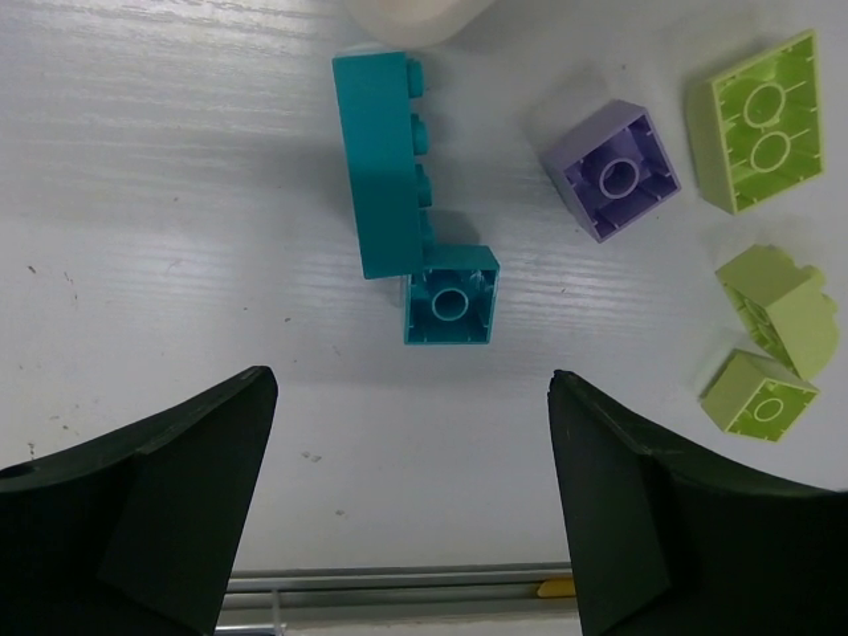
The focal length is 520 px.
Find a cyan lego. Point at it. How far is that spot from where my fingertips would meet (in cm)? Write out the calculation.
Where the fingertips would meet: at (402, 381), depth ~ 14.9 cm
Cyan lego: at (384, 133), depth ~ 14.2 cm
Ahead = object depth - fingertip depth = 14.2 - 14.9 = -0.7 cm
Right of the fingertips ~ -0.5 cm
Down from the fingertips ~ -6.9 cm
Straight-line distance = sqrt(ahead**2 + right**2 + down**2) = sqrt((-0.7)**2 + (-0.5)**2 + (-6.9)**2) = 7.0 cm
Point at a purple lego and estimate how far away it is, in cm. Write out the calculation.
Location: (611, 172)
Opposite edges: (583, 122), (644, 214)
Span in pixels = sqrt((644 - 583)**2 + (214 - 122)**2) = 110 px
Real span ~ 3.6 cm
Depth = focal length * real span / span in pixels = 520 * 3.6 / 110 = 17.0 cm
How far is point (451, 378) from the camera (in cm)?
22.5
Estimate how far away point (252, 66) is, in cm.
15.7
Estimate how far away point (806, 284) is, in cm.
18.4
